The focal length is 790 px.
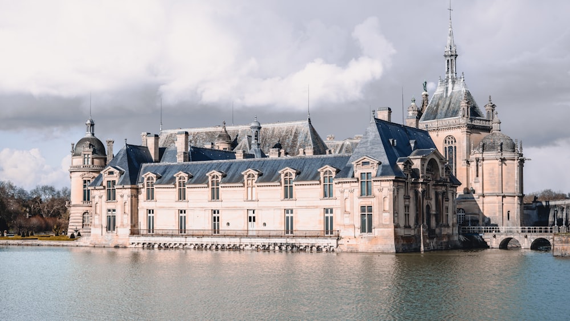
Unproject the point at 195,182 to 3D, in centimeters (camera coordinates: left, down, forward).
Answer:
(847, 204, 7450)

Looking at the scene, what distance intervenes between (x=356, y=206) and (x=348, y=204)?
2.74ft

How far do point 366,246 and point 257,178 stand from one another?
12997 mm

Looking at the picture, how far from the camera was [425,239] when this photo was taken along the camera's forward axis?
67.4 m

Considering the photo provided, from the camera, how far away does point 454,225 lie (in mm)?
74938

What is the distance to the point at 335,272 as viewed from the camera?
49062mm

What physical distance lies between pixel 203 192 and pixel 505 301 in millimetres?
40742

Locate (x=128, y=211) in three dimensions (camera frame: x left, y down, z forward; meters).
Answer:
(15.22, 4.94, 76.88)

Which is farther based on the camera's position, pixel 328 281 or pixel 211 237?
pixel 211 237

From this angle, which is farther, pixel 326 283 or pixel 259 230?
pixel 259 230

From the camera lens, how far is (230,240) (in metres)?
70.1

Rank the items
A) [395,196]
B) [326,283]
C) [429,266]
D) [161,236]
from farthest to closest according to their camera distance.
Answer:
1. [161,236]
2. [395,196]
3. [429,266]
4. [326,283]

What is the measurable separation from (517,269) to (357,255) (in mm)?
13417

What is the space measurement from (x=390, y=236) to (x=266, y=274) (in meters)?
16.9

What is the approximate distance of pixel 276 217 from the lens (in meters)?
69.9

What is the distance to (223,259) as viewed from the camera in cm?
6000

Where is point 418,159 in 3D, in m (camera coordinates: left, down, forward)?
(-11.30, -0.05, 66.81)

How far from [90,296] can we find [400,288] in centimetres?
1619

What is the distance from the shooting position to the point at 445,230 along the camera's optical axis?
72.9 m

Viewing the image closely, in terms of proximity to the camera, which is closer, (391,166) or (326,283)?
(326,283)

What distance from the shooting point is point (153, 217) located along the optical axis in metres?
76.8

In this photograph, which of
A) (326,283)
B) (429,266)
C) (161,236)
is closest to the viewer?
(326,283)

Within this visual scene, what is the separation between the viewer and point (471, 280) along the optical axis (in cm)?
4566
